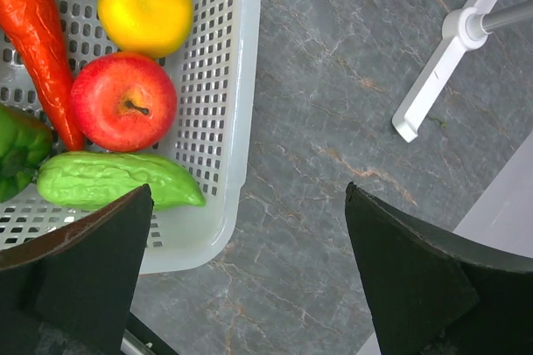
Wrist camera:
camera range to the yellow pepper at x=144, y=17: 10 inches
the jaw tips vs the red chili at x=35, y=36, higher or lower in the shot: lower
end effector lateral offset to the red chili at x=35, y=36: left 6 inches
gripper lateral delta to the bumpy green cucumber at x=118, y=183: left 4 inches
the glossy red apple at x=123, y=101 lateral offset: left 4 inches
